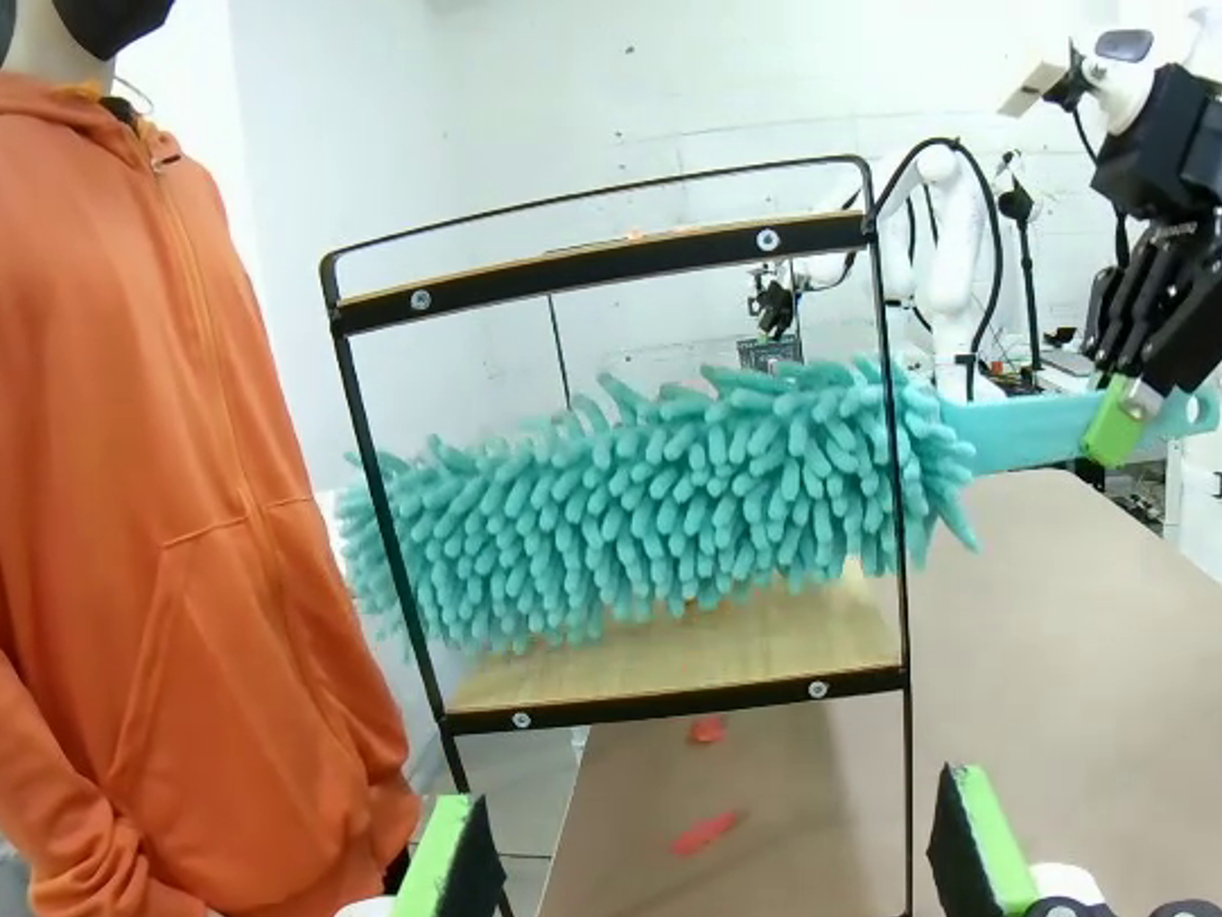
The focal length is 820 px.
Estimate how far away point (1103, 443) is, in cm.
31.8
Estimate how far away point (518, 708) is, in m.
0.341
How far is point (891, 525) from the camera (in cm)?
32.4
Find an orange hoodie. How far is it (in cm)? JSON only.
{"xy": [156, 699], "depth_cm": 44.0}
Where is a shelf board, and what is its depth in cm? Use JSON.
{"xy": [760, 649], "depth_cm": 35.5}
